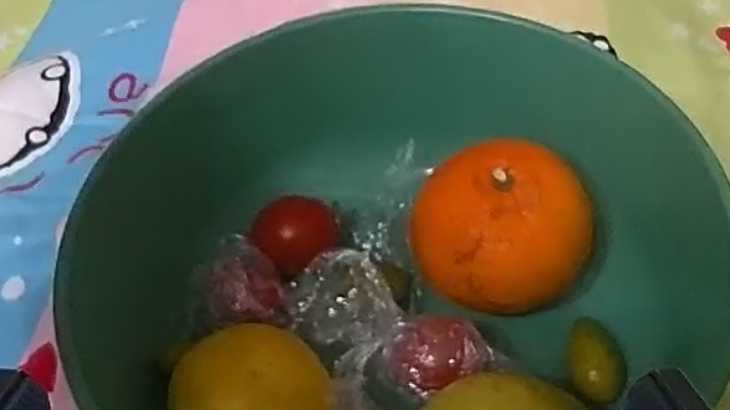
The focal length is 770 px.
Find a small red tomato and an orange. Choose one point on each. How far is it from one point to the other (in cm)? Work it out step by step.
Small red tomato: pixel (295, 230), depth ≈ 29.1 cm
Orange: pixel (503, 224), depth ≈ 25.2 cm
Offset across the image ≈ 7.2 cm
Depth offset = 29.1 - 25.2 = 3.9 cm
Total distance = sqrt(offset across the image^2 + depth offset^2) = sqrt(7.2^2 + 3.9^2) = 8.2 cm
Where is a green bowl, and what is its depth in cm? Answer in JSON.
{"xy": [316, 106], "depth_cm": 30.4}
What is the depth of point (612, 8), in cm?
39.1
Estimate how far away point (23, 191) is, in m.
0.354
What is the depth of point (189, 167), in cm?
28.5
